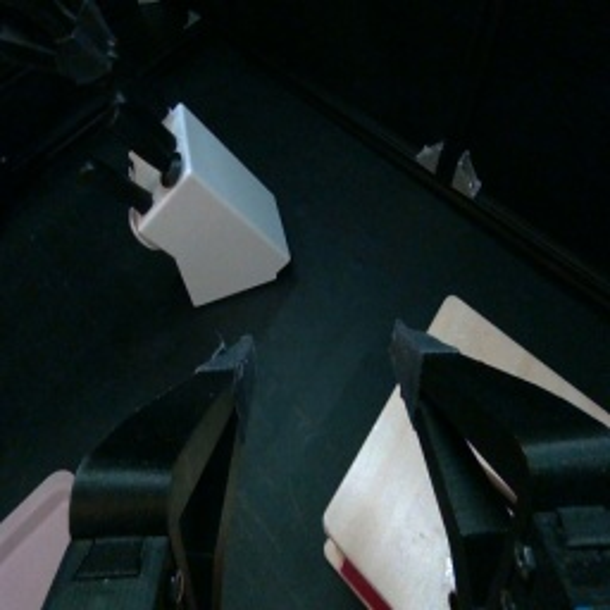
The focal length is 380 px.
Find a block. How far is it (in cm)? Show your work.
Pixel: (220, 210)
Edges: (165, 251), (246, 170)
Apparent span = sqrt((246 - 165)^2 + (251 - 170)^2) = 115 px
Real span: about 9.4 cm
Depth = focal length * real span / apparent span = 380 * 9.4 / 115 = 31.1 cm
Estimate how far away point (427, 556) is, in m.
0.183
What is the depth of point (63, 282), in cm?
37.7
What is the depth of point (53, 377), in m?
0.332
